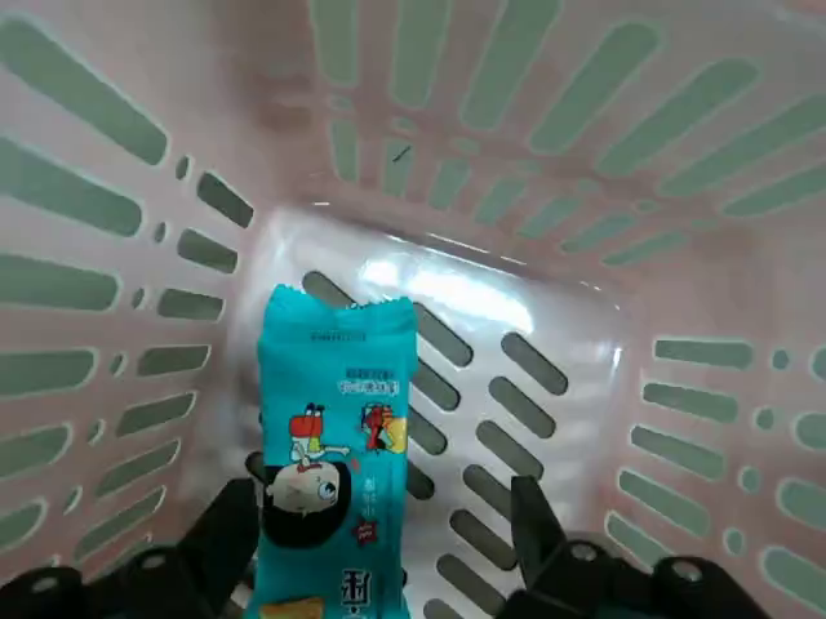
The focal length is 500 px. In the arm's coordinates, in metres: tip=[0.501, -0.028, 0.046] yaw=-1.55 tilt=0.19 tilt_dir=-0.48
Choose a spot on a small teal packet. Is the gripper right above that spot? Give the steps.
Small teal packet: pixel (334, 450)
Going straight down, the gripper lands at: (386, 480)
Offset right in the image: about -0.017 m
Offset up in the image: about 0.010 m
Image right, in the arm's axes = (cos(yaw), sin(yaw)) = (cos(-1.55), sin(-1.55)) = (0.021, -1.000)
Image up, in the arm's axes = (-sin(yaw), cos(yaw)) = (1.000, 0.021)
Move = offset right * image right + offset up * image up = -0.017 * (0.021, -1.000) + 0.010 * (1.000, 0.021) = (0.010, 0.017) m
Goal = tip + move = (0.501, -0.028) + (0.010, 0.017) = (0.511, -0.011) m
Distance to move = sqrt(0.010^2 + 0.017^2) = 0.01972 m
Lined up (within 0.02 m)? 0.01972 < 0.02, so yes
